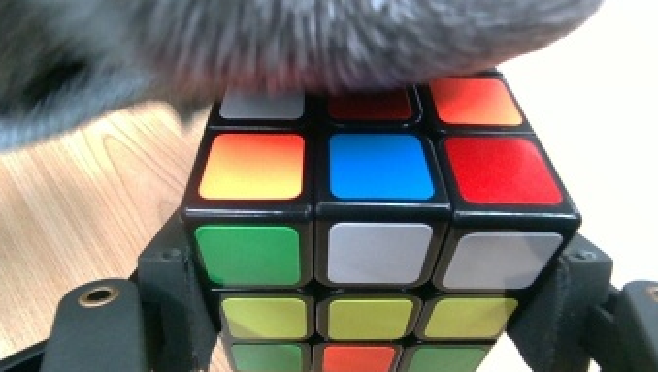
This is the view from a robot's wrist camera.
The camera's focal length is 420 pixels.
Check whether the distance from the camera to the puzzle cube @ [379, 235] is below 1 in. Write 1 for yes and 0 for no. 0
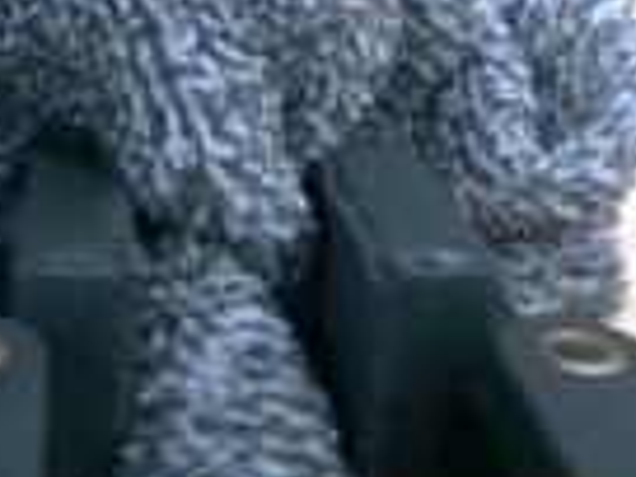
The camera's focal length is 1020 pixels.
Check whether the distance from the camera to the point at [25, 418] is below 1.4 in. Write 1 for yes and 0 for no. 0
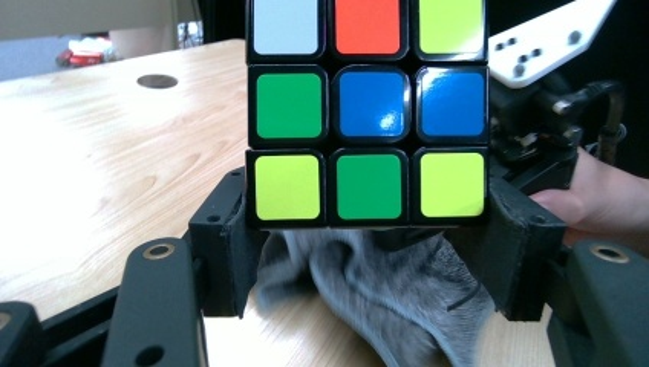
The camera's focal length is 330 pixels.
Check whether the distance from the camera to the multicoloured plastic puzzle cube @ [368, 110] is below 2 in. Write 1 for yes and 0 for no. 0
